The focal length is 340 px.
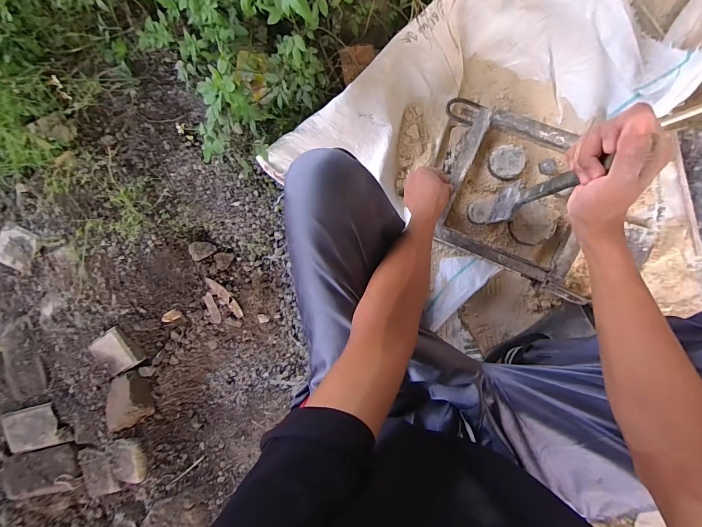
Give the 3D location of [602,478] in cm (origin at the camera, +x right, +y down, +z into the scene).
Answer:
(27.3, 23.3, 36.4)

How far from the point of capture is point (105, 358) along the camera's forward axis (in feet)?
2.571

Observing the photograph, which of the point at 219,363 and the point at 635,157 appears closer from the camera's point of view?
the point at 635,157

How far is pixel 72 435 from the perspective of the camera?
0.794 meters

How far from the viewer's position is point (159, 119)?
750 mm

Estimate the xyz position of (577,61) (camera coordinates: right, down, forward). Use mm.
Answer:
(442, -394, 657)

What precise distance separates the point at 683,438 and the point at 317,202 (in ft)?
1.263

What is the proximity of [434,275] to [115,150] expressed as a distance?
2.452 ft

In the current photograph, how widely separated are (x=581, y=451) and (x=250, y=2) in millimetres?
723

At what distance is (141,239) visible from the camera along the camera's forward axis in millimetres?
755

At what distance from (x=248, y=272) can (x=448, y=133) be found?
0.531 m

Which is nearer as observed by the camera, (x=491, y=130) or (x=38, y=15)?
(x=491, y=130)

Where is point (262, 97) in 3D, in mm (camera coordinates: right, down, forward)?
(-186, -350, 707)

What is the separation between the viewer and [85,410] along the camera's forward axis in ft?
2.580

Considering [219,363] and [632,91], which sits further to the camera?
[219,363]

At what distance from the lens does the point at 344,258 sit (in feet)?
1.197

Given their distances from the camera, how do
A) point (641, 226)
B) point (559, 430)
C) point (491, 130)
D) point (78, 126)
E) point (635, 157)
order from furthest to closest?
point (78, 126) > point (641, 226) > point (491, 130) > point (559, 430) > point (635, 157)

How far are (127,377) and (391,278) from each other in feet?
2.459

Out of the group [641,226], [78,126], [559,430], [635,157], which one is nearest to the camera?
[635,157]

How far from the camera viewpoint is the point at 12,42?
675mm

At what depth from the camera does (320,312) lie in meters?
0.391

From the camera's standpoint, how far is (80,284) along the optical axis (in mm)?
778

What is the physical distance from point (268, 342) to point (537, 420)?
57.6cm
